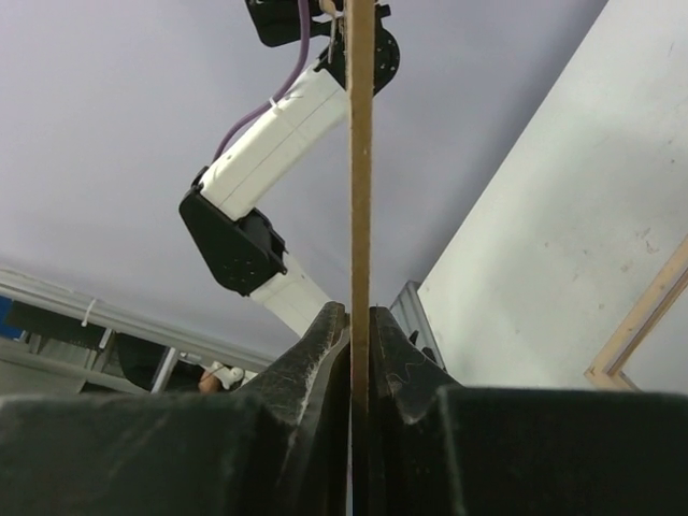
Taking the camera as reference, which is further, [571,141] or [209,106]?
[209,106]

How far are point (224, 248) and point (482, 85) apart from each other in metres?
0.508

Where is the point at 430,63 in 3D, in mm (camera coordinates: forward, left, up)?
(727, -137, 306)

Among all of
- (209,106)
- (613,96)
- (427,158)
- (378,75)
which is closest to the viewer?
(378,75)

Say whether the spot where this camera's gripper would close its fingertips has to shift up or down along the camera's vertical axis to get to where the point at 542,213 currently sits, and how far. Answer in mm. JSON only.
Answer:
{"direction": "up", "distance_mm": 80}

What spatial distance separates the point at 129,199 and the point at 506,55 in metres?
0.662

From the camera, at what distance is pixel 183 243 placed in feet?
2.775

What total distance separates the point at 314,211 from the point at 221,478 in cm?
81.3

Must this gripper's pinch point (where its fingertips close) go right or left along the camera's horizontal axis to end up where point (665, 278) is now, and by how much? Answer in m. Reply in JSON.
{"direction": "right", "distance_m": 0.302}

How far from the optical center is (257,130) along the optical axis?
469 millimetres

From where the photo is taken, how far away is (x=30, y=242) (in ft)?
2.692

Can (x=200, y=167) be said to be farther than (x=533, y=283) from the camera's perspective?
Yes

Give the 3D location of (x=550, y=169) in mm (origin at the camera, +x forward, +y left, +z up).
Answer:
(655, -298, 128)

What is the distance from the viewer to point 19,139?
2.409 feet

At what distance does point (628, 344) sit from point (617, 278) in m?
0.076

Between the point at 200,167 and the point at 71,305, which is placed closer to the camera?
the point at 200,167

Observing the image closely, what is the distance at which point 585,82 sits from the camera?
65.5cm

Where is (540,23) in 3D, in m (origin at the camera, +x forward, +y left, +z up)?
(0.707, -0.306, 0.367)

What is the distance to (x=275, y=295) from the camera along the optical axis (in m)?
0.556

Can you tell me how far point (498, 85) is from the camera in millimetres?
751

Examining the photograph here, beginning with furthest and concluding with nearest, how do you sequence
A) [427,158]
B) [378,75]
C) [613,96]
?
[427,158], [613,96], [378,75]

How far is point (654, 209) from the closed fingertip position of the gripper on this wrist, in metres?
0.456

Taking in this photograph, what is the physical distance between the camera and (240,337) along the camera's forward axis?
965 millimetres

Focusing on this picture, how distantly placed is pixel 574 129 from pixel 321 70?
0.399 metres

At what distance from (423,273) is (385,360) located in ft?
2.778

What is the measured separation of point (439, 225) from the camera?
2.868ft

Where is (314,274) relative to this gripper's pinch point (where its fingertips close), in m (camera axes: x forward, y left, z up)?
(0.757, 0.060, -0.014)
